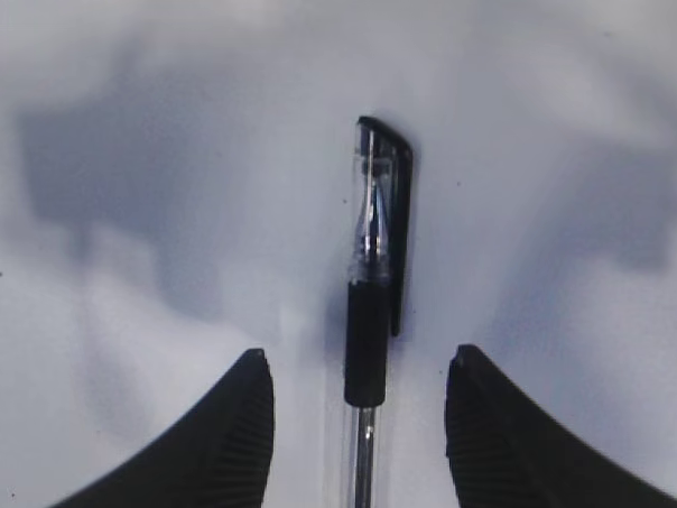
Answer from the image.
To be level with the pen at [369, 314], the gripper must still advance 1.1 cm.
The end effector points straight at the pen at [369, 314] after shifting 0.3 cm right and 0.6 cm up.
